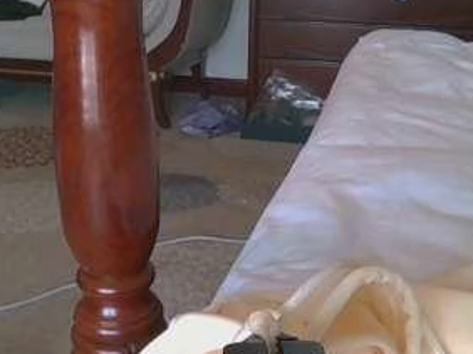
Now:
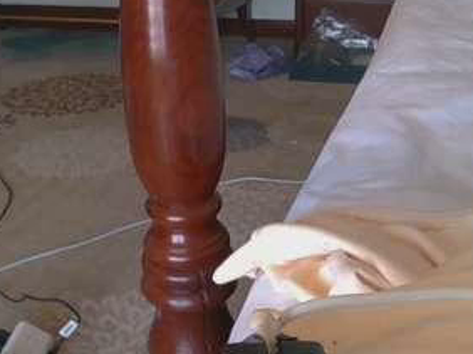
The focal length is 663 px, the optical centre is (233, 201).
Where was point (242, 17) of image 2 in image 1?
[196, 75]
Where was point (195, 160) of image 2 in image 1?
[127, 231]
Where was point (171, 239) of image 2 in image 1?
[102, 311]
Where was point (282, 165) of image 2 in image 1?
[230, 224]
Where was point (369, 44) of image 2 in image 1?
[320, 106]
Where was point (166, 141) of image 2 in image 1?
[98, 212]
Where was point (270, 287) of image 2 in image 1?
out of view
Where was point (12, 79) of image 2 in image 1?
out of view
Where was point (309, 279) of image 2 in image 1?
out of view
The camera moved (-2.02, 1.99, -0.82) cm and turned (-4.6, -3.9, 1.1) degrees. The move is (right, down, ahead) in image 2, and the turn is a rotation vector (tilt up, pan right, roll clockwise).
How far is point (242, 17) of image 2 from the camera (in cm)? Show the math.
Match in image 1: (196, 75)
Lens distortion: small
With the camera's turn undone = (196, 75) rotated by (4.6, 3.9, -1.1) degrees = (238, 19)
Shift in x = 238 − 242 = -4 px, too small to triangulate
Depth by eye ≈ 357.5 cm
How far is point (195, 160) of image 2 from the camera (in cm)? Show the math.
Match in image 1: (127, 231)
Lens distortion: small
With the camera's turn undone = (127, 231) rotated by (4.6, 3.9, -1.1) degrees = (173, 179)
Shift in x = 173 − 195 = -22 px
Pixels from centre = 173 − 233 = -60 px
Depth = (focal length × move right − pixels from centre × move ahead) / shift = (663 × (-2.02) − (-60) × (-0.82)) / (-22) = (-1339.26 − 49.2) / (-22) = -1388.46 / (-22) = 63.1 cm
